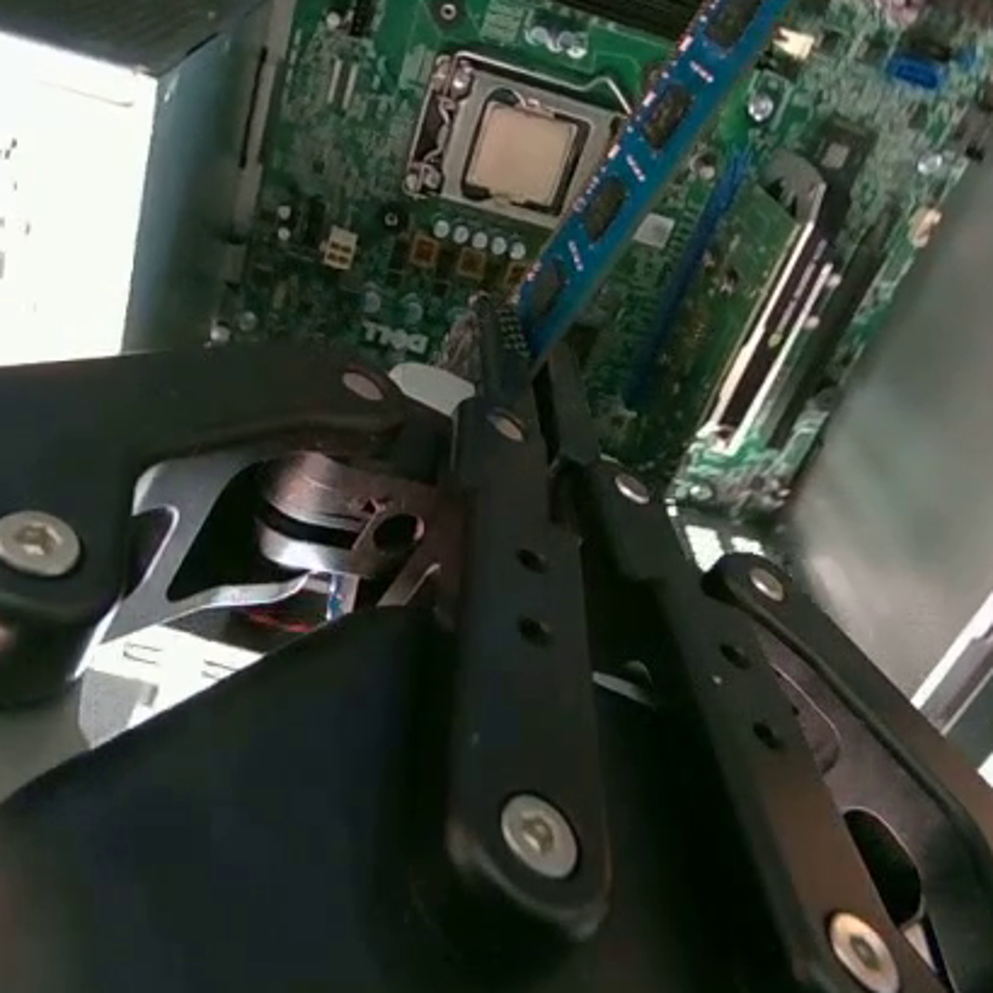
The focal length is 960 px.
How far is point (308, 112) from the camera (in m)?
0.337
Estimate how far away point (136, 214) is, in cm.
21.1
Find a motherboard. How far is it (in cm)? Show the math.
Position in the image: (483, 13)
Edges: (283, 3), (940, 230)
Span in pixels = sqrt((940 - 283)^2 + (230 - 3)^2) = 695 px
Physical span ≈ 24.9 cm
Depth = focal length * physical span / span in pixels = 960 * 24.9 / 695 = 34.4 cm
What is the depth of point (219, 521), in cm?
11.1
